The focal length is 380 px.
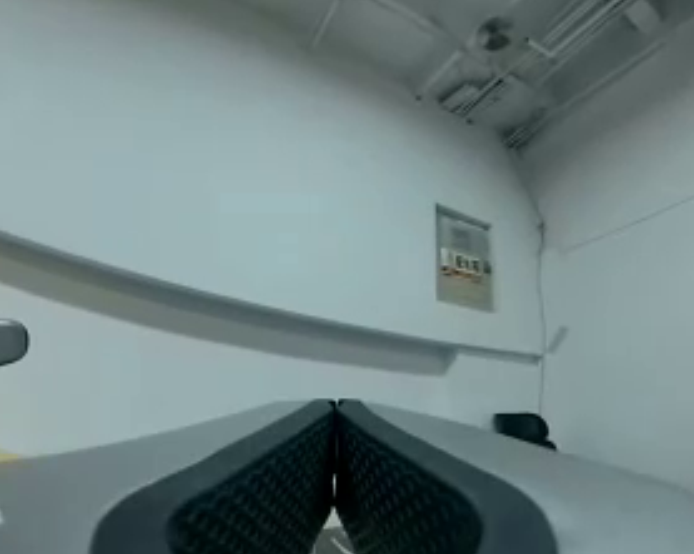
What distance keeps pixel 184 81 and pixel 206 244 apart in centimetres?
77.8

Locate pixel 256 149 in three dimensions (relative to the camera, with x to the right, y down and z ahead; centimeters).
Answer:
(-39.8, -55.5, 155.2)

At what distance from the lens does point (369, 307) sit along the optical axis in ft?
5.357

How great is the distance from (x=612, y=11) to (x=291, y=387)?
2519mm

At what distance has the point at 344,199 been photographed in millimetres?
1709

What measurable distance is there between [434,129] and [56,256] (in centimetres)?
209.0

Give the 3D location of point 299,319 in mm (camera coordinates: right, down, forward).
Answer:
(-205, 186, 1631)

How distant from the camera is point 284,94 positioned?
1699 millimetres

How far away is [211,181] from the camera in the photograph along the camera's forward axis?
1.421 metres

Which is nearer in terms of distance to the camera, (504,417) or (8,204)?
(8,204)

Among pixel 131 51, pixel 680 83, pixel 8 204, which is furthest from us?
pixel 680 83

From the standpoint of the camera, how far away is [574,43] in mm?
1723

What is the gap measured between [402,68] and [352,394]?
1.896 metres

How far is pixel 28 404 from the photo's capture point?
3.455 feet

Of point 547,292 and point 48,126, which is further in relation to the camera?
point 547,292

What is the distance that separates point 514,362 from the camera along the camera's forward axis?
205.9 cm

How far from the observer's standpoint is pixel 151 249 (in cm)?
125.5

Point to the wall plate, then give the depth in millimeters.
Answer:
(464, 251), 2068 millimeters
